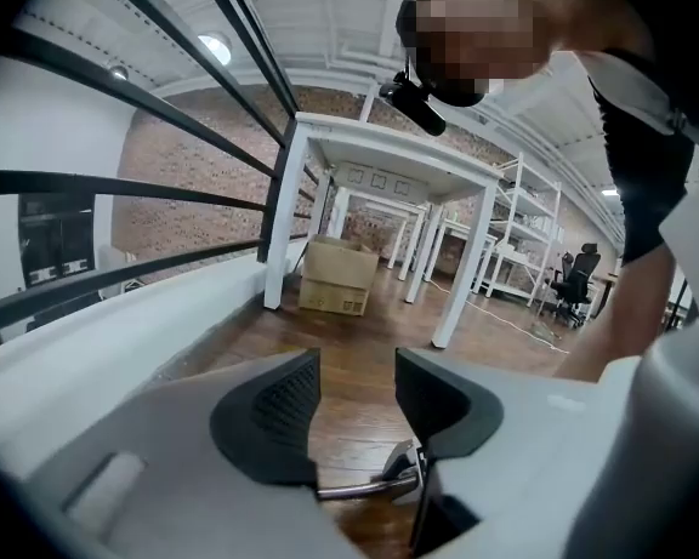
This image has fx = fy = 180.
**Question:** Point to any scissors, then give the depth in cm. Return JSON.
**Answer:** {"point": null, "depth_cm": null}

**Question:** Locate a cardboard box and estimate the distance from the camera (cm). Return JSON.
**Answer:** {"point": [335, 274], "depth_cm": 73.1}

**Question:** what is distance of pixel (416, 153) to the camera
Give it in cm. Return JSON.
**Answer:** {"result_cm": 51.4}

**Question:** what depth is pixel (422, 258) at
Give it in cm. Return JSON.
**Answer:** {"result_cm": 107.5}

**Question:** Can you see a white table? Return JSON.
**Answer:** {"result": true}

